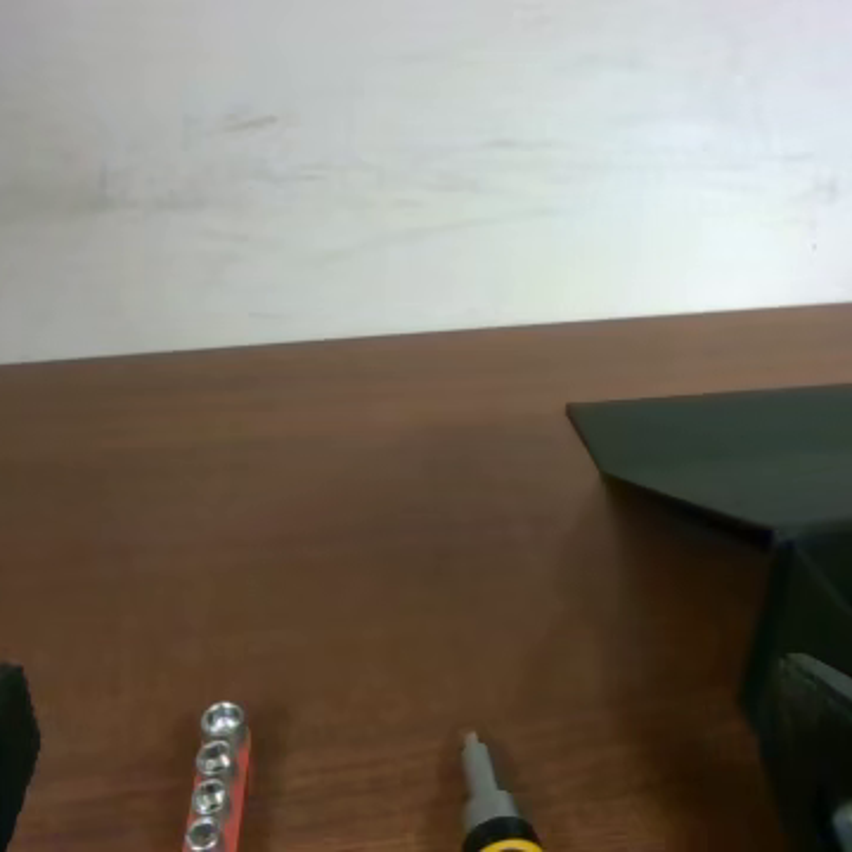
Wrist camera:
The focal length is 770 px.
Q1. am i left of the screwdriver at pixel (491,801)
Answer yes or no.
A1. Yes

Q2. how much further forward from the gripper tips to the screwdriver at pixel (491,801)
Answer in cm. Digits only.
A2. 9.8

